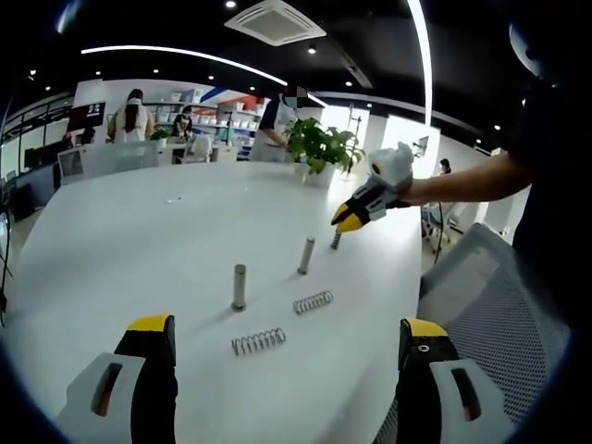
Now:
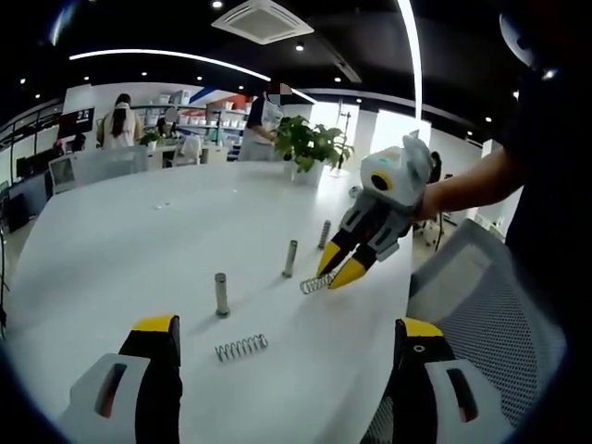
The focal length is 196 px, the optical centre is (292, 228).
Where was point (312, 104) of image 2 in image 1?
[322, 107]
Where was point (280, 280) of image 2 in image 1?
[295, 277]
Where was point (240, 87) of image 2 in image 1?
[252, 88]
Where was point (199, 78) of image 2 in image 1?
[210, 77]
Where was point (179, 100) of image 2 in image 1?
[191, 99]
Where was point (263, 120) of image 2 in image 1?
[276, 123]
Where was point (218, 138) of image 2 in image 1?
[228, 138]
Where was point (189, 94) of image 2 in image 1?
[200, 93]
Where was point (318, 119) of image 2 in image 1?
[330, 122]
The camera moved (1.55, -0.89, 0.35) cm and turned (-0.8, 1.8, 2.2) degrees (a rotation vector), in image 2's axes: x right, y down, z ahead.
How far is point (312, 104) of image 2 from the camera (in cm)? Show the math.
Match in image 1: (322, 107)
Lens distortion: too large to triangulate
Depth by eye ≈ 491.2 cm
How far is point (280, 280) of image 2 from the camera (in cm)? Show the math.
Match in image 1: (295, 277)
Lens distortion: small
Without the rotation = (295, 277) rotated by (0.8, -1.8, -2.2) degrees = (291, 274)
Disparity in x = 291 - 280 = 11 px
Pixels from centre = 291 - 292 = -1 px
Depth = (focal length · move right - pixels from centre · move ahead) / disparity = (196 · 1.55 - (-1) · 0.35) / 11 = (303.8 - (-0.35)) / 11 = 304.15 / 11 = 27.6 cm
